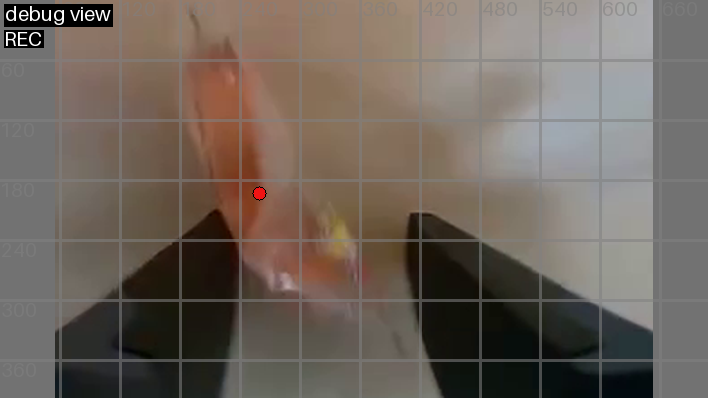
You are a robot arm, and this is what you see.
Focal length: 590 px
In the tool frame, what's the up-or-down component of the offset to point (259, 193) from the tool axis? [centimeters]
up 1.1 centimeters
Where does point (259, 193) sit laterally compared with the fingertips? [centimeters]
left 1.3 centimeters
